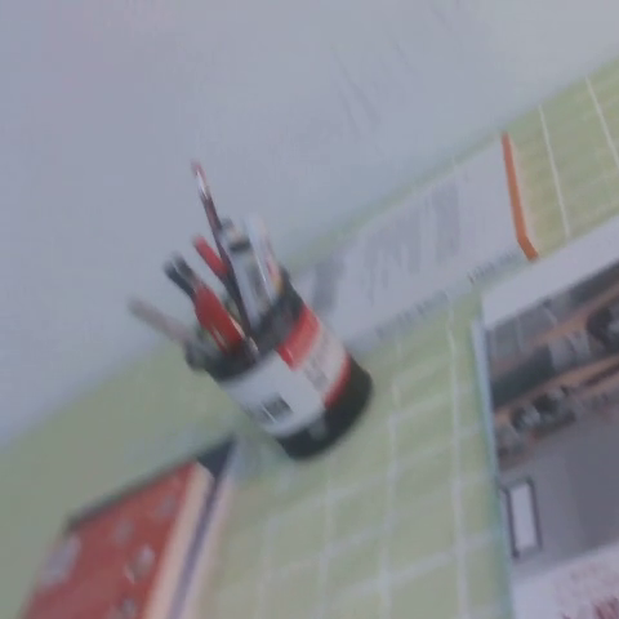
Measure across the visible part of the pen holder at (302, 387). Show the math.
Real size ≈ 8.0 cm
Edge pixels: (249, 415), (332, 332)
Size in pixels = √((332 - 249)² + (415 - 332)²) = 117 px
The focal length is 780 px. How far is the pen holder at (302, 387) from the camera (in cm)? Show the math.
Distance from the camera = focal length × real size / size in pixels = 780 × 8.0 / 117 = 53.3 cm
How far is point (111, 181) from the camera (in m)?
0.83
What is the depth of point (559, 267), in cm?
49.9
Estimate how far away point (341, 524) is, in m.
0.47
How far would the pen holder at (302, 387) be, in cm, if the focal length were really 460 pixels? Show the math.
Distance from the camera = focal length × real size / size in pixels = 460 × 8.0 / 117 = 31.5 cm
